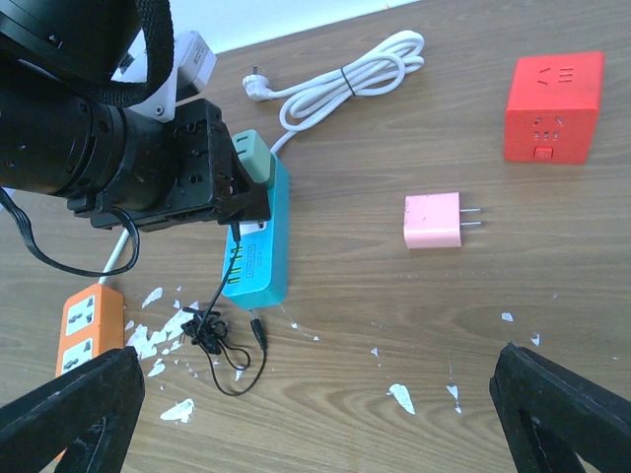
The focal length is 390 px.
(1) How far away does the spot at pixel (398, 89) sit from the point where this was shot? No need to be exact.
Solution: It's roughly 0.43 m from the lens.
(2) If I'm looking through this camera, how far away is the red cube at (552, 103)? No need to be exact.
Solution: It's roughly 0.27 m from the lens.
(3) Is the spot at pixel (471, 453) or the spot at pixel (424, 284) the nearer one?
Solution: That would be the spot at pixel (471, 453).
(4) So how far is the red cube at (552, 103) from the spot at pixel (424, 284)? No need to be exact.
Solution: Roughly 0.16 m in a straight line.
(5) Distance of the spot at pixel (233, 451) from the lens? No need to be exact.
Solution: I'd estimate 0.29 m.
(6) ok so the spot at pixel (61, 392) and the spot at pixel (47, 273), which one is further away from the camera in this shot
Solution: Probably the spot at pixel (47, 273).
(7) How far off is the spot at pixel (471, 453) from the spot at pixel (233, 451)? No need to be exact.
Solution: I get 0.17 m.
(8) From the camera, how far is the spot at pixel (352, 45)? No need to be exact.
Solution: Its depth is about 0.51 m.
